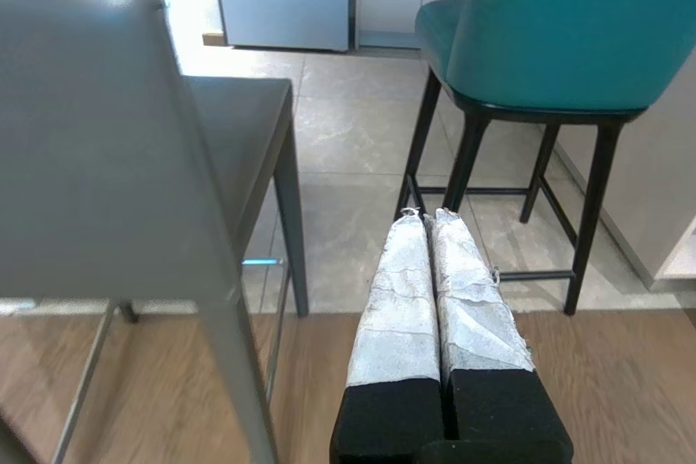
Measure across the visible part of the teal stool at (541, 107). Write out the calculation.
True span ≈ 41.8 cm
Edge pixels: (421, 50), (616, 143)
Apparent span = √((616 - 421)² + (143 - 50)²) = 216 px
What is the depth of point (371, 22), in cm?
234.6
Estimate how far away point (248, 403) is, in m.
0.54
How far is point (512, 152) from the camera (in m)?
1.72
